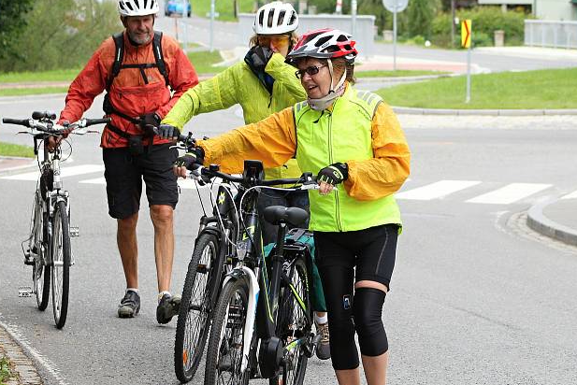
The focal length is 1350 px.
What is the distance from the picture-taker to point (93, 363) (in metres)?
7.58

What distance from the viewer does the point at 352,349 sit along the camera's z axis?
19.9ft

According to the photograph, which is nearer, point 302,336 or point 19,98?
point 302,336

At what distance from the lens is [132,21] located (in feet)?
27.6

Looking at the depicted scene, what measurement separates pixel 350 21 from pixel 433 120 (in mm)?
22730

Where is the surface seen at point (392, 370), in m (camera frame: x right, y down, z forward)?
(0.58, 0.99, 7.50)

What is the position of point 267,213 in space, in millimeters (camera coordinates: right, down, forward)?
(-88, 90, 5811)

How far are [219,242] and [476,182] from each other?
11.7 m

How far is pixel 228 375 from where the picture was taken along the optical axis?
5689mm

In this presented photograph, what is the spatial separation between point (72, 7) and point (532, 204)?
39105mm

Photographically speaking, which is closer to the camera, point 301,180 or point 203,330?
point 301,180

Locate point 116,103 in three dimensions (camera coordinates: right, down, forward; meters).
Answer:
(-1.10, -0.57, 8.63)

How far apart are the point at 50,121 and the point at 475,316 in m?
3.11

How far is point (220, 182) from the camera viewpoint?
7018mm

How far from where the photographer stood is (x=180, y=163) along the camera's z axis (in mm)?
6025

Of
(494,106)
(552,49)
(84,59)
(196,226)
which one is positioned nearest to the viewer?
(196,226)

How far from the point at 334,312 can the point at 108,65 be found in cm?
322

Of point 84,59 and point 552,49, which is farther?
point 552,49

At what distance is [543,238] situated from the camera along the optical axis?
43.3ft

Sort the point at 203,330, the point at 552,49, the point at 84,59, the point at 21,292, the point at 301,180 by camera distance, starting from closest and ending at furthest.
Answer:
the point at 301,180 → the point at 203,330 → the point at 21,292 → the point at 84,59 → the point at 552,49

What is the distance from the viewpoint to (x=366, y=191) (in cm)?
581

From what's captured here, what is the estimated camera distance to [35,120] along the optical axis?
8.55m

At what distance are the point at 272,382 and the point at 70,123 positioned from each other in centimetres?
285
